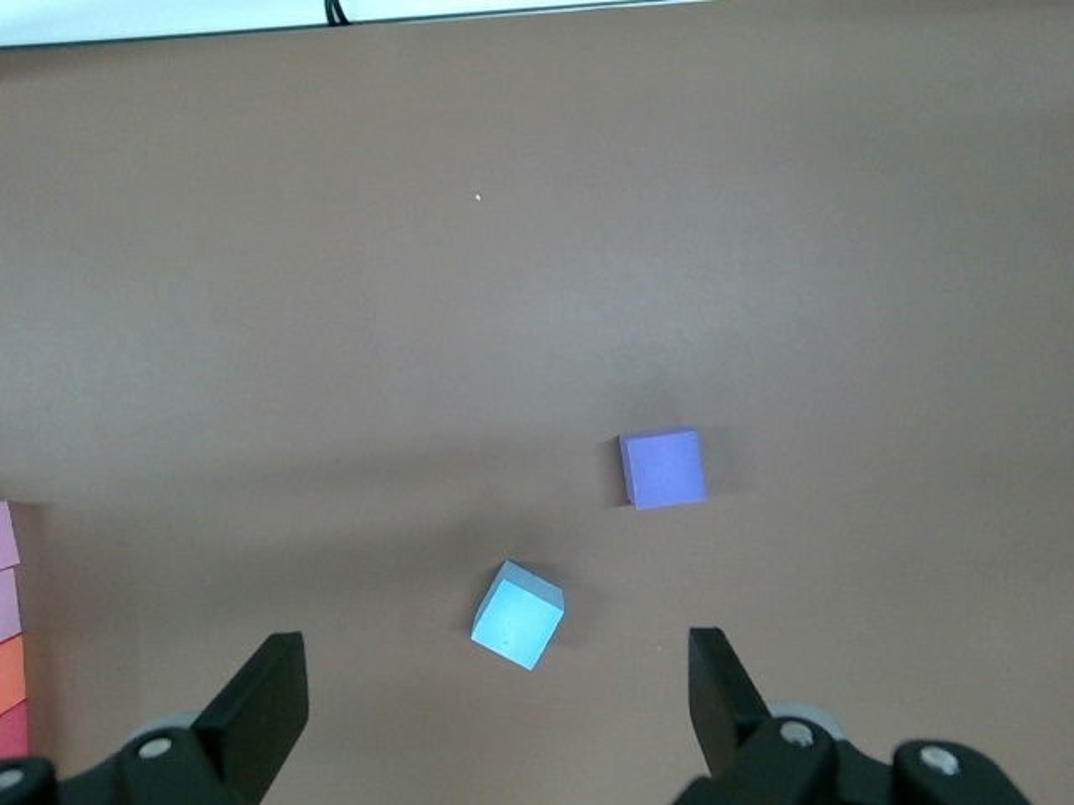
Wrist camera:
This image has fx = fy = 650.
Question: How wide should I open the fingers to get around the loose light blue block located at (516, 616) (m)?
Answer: 0.066 m, roughly.

